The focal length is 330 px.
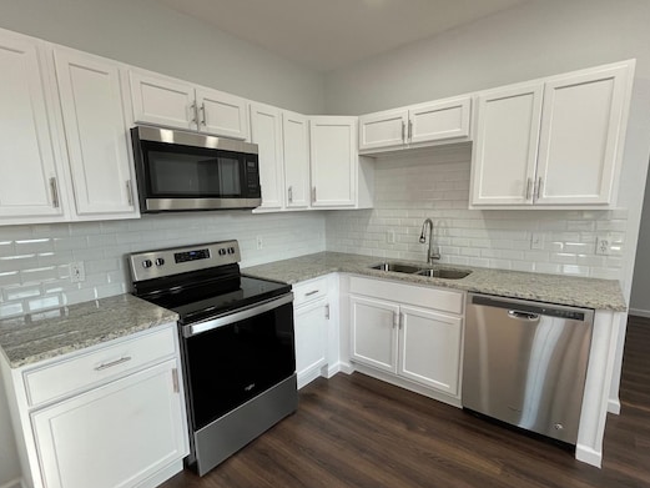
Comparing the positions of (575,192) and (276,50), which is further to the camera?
(276,50)

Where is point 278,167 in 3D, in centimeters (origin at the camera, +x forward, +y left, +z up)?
(273, 38, 61)

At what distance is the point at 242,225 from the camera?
9.36ft

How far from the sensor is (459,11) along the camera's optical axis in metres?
2.50

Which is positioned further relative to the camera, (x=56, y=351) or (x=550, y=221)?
(x=550, y=221)

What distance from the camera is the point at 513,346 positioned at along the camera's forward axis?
2.10 meters

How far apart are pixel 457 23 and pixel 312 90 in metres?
1.43

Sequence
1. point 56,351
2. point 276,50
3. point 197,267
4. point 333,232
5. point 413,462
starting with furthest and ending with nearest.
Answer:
point 333,232, point 276,50, point 197,267, point 413,462, point 56,351

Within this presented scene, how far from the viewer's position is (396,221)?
3240 millimetres

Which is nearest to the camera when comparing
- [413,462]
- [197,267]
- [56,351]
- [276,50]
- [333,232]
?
[56,351]

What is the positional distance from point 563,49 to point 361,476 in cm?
301

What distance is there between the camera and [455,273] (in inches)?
109

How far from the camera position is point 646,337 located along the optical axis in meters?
3.65

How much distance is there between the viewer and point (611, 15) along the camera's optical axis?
2.17m

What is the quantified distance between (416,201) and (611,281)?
1511mm

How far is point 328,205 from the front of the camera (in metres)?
3.05

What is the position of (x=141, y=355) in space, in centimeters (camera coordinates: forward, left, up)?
(161, 91, -55)

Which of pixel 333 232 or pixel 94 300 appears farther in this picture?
pixel 333 232

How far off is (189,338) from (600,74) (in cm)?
273

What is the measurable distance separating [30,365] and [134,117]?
1.32m

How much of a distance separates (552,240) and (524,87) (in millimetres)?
1071

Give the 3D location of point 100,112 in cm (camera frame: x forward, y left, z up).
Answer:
(174, 117, 67)

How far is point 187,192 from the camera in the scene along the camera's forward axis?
203 centimetres
